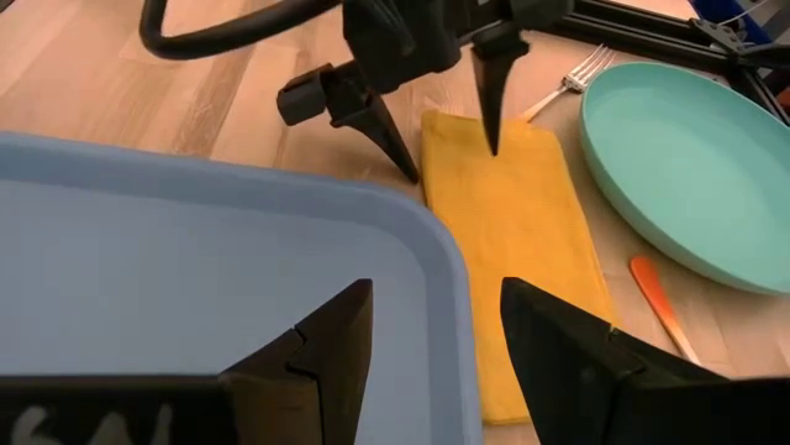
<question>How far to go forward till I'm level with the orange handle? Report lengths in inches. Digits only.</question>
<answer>6.6</answer>
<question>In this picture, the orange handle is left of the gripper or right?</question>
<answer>right</answer>
